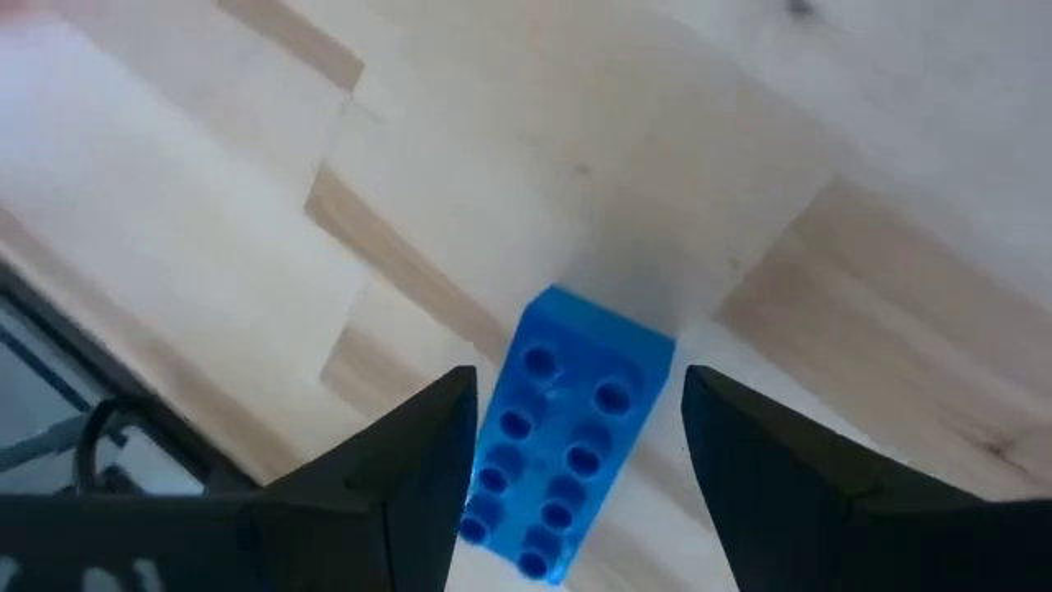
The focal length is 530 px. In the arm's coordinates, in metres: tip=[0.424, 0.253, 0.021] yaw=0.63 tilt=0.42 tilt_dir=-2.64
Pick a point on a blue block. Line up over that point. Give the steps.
Blue block: at (585, 364)
Going straight down, the gripper lands at: (586, 385)
Offset right in the picture ≈ -0.001 m
Offset up in the picture ≈ 0.004 m
Picture right, in the arm's axes = (cos(yaw), sin(yaw)) = (cos(0.63), sin(0.63)) = (0.808, 0.589)
Picture up, in the arm's axes = (-sin(yaw), cos(yaw)) = (-0.589, 0.808)
Move = offset right × picture right + offset up × picture up = -0.001 × (0.808, 0.589) + 0.004 × (-0.589, 0.808) = (-0.003, 0.003) m
Goal = tip + move = (0.424, 0.253) + (-0.003, 0.003) = (0.421, 0.256) m
Length of the move = √((-0.003)² + 0.003²) = 0.004 m
Lined up before moving (within 0.02 m)? 0.004 < 0.02, so yes
